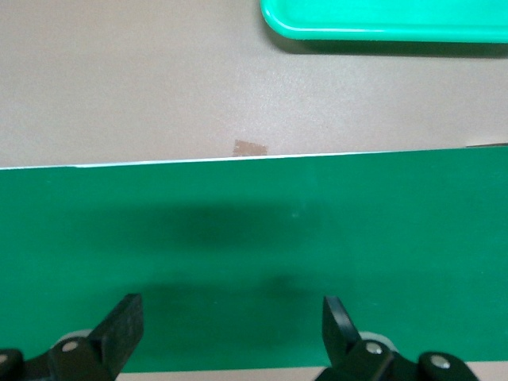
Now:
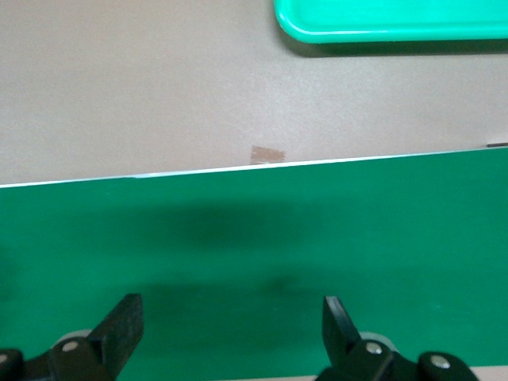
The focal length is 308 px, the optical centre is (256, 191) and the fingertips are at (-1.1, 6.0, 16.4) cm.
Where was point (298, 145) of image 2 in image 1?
[280, 141]
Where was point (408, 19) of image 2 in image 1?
[392, 20]
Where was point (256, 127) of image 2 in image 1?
[240, 121]
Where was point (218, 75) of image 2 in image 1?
[203, 68]
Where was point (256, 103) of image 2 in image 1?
[240, 97]
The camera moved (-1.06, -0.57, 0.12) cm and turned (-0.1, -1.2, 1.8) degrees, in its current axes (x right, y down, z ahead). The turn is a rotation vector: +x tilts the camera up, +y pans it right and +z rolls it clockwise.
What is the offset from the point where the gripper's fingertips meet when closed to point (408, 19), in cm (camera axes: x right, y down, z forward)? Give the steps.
Match in image 1: (392, 20)
Lens distortion: small
Corrected for the turn = (392, 20) rotated by (0.1, 1.2, -1.8) degrees = (394, 13)
Parallax in x = 394 − 408 = -14 px
Pixels from centre = 394 − 256 = 138 px
Depth = (focal length × move right − pixels from centre × move ahead) / parallax = (308 × (-1.06) − 138 × 0.12) / (-14) = (-326.48 − 16.56) / (-14) = -343.04 / (-14) = 24.5 cm
Right of the camera ≈ 12.3 cm
Down from the camera ≈ -13.9 cm
Offset = (right, down, depth) − fingertips = (12.3, -13.9, 24.5) − (-1.1, 6.0, 16.4) = (13.4, -19.9, 8.1) cm
Between the fingers? no
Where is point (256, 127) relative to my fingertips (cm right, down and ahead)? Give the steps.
Match in image 1: (240, 121)
Lens distortion: small
Corrected for the turn = (240, 121) rotated by (0.1, 1.2, -1.8) degrees = (244, 121)
Parallax in x = 244 − 256 = -12 px
Pixels from centre = 244 − 256 = -12 px
Depth = (focal length × move right − pixels from centre × move ahead) / parallax = (308 × (-1.06) − (-12) × 0.12) / (-12) = (-326.48 − (-1.44)) / (-12) = -325.04 / (-12) = 27.1 cm
Right of the camera = (x − centre x) × depth / focal length = (256 − 256) × 27.1 / 308 = 0.0 cm
Down from the camera = (y − centre y) × depth / focal length = (127 − 191) × 27.1 / 308 = -5.6 cm
Offset = (right, down, depth) − fingertips = (0.0, -5.6, 27.1) − (-1.1, 6.0, 16.4) = (1.1, -11.6, 10.7) cm
Between the fingers? no
